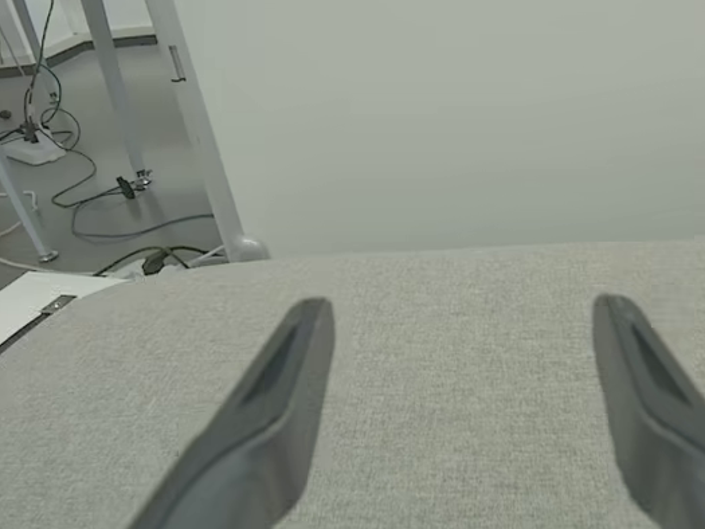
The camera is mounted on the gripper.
How much greater is the camera distance to the point at [527, 206] than to the point at [523, 253]? In centimetres, please. Roughly is fine. Say it as you would aloud.

Twenty-three centimetres.

What's the depth of the point at [435, 136] in this frame? In centimetres, please. Roughly is fine. Say it as you would aloud.

Sixty-two centimetres.

Estimate the distance between the camera and the point at [634, 18]. In centimetres, please. Roughly is fine. Say it as you would aloud.

Fifty-two centimetres.

Please report the distance between the lens and the point at [654, 20]. In centimetres, please. Roughly is fine. Say it as you would aloud.

Fifty-two centimetres.

